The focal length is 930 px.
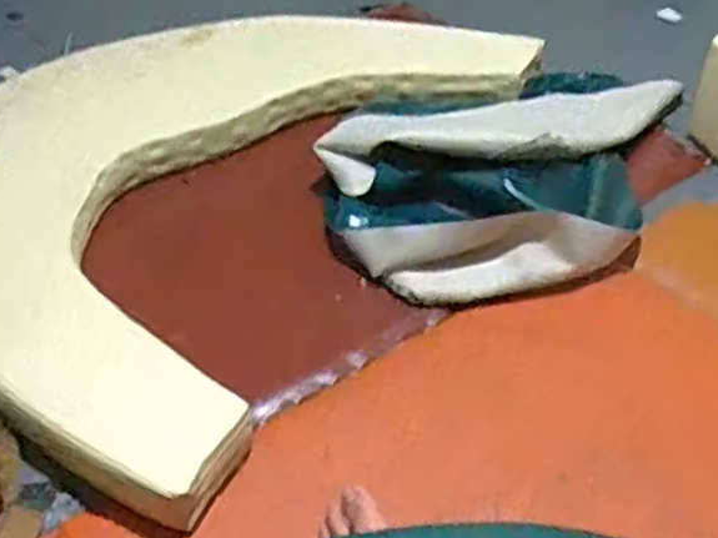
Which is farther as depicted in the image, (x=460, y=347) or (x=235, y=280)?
(x=235, y=280)

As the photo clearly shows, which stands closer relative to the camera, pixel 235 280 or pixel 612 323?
pixel 612 323

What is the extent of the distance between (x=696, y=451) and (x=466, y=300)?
297mm

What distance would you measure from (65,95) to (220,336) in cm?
41.5

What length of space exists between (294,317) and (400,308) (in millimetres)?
176

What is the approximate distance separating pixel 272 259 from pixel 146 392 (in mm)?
313

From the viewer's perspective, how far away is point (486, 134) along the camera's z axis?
117.8 centimetres

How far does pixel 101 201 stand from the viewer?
3.892 feet

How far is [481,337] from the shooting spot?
104.7 cm

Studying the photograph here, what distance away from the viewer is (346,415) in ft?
3.205

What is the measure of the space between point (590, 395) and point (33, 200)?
2.245ft

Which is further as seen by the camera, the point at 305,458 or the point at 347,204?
the point at 347,204

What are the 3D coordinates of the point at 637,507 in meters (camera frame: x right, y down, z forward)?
(0.280, 0.241, 0.939)

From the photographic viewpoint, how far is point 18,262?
3.391ft

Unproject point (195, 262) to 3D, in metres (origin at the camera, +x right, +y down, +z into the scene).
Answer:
(-0.215, -0.008, 1.211)

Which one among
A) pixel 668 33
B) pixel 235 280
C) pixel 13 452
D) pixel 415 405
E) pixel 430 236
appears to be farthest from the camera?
pixel 668 33

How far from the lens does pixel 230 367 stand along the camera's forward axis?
1.144 meters

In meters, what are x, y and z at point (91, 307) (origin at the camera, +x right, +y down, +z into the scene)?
(-0.295, 0.043, 1.011)

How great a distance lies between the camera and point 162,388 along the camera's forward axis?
100.2cm

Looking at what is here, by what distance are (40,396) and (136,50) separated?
1.996 ft

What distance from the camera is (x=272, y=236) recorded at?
1263mm

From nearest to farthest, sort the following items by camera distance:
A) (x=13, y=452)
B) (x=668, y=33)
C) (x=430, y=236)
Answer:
1. (x=13, y=452)
2. (x=430, y=236)
3. (x=668, y=33)

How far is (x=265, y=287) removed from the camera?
4.039 ft
